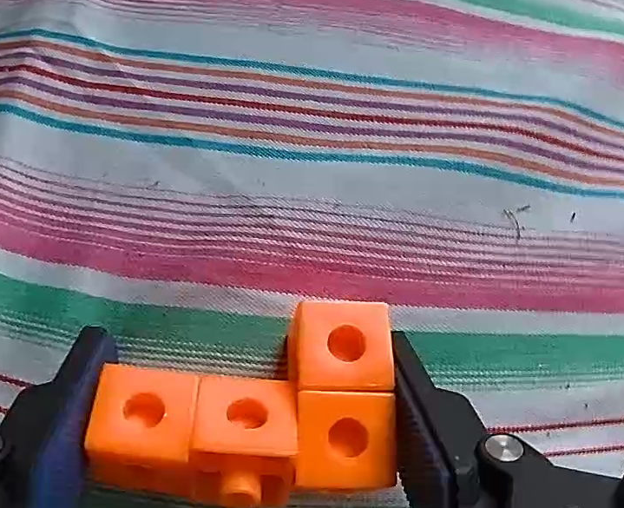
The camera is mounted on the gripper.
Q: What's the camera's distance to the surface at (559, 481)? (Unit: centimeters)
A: 7 centimetres.
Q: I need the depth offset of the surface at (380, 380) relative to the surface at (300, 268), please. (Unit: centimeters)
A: -3 centimetres.
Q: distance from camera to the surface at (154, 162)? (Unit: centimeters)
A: 14 centimetres.
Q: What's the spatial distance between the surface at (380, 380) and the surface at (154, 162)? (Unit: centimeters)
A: 8 centimetres.
